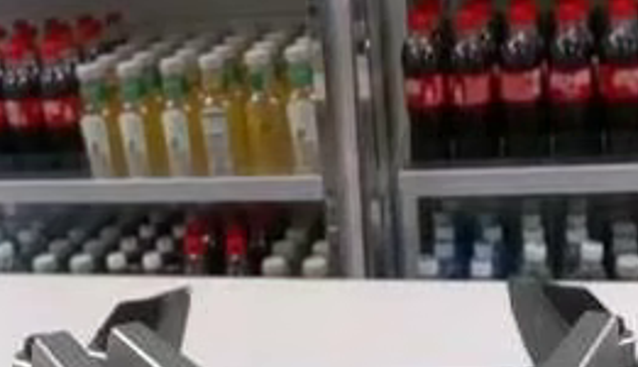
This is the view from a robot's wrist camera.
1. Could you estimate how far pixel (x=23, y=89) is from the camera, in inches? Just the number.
53.8
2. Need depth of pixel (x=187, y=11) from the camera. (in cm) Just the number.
156.3
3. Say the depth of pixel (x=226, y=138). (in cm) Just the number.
128.8
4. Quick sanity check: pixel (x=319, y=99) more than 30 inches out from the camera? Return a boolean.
true
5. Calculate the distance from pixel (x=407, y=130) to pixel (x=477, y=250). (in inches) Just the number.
9.1
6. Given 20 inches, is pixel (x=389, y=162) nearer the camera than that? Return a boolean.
false
